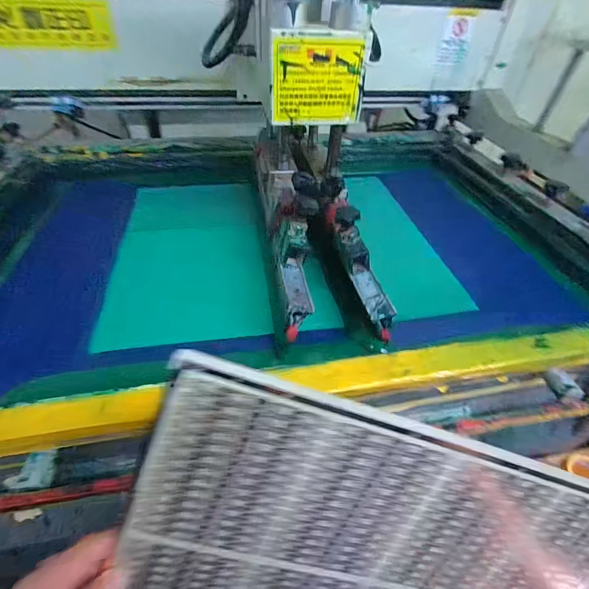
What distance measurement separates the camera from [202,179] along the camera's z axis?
955 mm

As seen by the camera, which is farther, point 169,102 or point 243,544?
point 169,102

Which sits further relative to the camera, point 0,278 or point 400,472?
point 0,278

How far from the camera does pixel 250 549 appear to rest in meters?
0.261

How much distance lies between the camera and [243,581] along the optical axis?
27.4 cm

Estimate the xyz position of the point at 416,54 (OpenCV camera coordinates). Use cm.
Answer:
(33.6, -66.2, 89.7)

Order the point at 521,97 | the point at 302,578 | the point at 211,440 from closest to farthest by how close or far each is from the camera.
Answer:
the point at 211,440
the point at 302,578
the point at 521,97

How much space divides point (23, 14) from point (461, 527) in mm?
1142

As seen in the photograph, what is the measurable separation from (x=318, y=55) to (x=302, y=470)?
1.566 ft

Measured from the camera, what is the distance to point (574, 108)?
75.2cm

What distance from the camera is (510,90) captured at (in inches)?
57.40

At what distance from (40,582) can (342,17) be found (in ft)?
2.080

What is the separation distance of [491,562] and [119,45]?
44.21 inches

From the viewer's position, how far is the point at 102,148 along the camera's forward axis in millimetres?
882

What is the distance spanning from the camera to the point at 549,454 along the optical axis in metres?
0.726

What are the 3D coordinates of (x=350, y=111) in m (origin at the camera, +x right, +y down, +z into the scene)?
(0.082, -0.268, 0.476)

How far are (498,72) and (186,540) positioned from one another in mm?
1273

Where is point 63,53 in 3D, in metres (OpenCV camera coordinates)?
(-0.534, -0.556, 0.751)

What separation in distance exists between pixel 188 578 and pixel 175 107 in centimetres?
102.6

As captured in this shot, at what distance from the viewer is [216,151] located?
3.137 ft

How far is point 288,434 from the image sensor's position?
224 millimetres

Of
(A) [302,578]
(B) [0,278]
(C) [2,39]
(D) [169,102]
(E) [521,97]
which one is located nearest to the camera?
(A) [302,578]

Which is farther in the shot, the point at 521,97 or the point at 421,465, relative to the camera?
the point at 521,97
